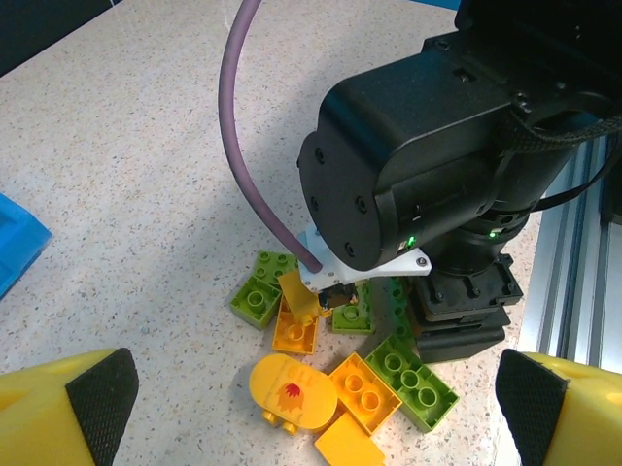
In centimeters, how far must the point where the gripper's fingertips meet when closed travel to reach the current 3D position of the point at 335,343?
22.2

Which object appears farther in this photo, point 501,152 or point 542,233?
point 542,233

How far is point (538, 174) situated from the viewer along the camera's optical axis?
0.16 meters

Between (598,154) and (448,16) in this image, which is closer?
(598,154)

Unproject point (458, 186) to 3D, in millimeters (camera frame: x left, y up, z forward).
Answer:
(-53, 16, 136)

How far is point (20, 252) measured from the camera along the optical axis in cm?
31.7

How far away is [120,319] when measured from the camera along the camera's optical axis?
321 mm

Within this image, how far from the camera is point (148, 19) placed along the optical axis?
602 millimetres

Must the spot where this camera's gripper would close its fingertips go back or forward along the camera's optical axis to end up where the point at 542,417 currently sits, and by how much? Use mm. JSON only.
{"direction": "back", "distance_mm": 17}

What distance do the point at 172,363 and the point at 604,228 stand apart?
16.58 inches

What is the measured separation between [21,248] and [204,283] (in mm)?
155

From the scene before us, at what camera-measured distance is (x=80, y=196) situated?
39.8 centimetres

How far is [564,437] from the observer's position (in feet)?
0.23

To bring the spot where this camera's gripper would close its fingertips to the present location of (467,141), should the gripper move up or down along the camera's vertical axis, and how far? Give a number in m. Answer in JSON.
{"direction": "up", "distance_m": 0.065}

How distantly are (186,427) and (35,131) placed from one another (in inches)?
15.95

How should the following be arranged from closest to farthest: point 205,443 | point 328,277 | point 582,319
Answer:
point 328,277 < point 205,443 < point 582,319

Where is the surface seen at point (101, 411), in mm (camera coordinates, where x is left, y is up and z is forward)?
(45, -38, 80)

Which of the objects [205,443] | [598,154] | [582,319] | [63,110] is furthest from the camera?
[63,110]

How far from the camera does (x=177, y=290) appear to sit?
33.5cm

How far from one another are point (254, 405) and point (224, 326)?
0.07m

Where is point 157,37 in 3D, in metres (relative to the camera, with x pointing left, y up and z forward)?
(0.234, 0.298, 0.572)

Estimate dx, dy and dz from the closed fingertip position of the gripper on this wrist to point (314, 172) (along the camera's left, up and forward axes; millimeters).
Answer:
(0, 58, 58)

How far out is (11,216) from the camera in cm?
30.4

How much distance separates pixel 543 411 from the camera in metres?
0.08

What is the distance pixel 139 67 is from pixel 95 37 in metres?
0.12

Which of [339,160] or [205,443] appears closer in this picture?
[339,160]
